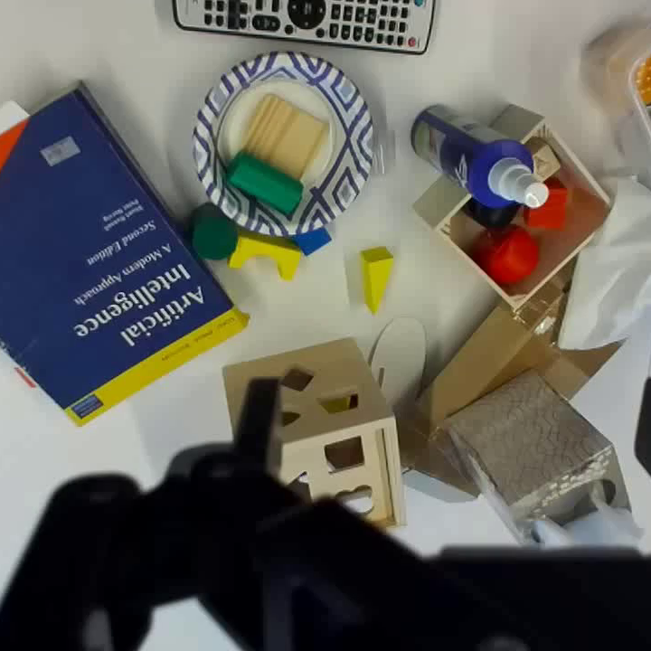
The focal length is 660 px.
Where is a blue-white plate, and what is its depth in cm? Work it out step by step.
Position in the image: (294, 75)
Edge pixels: (283, 52), (283, 236)
Apparent size = 236 - 52 = 184 px
Real size: about 14.8 cm
Distance = focal length * real size / apparent size = 660 * 14.8 / 184 = 53.1 cm
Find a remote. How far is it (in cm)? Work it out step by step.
Position in the image: (386, 28)
Edge pixels: (181, 27), (430, 27)
Apparent size = 430 - 181 = 249 px
Real size: about 19.9 cm
Distance = focal length * real size / apparent size = 660 * 19.9 / 249 = 52.7 cm
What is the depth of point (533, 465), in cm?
62.5
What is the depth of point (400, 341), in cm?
70.5
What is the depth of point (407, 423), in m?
0.741
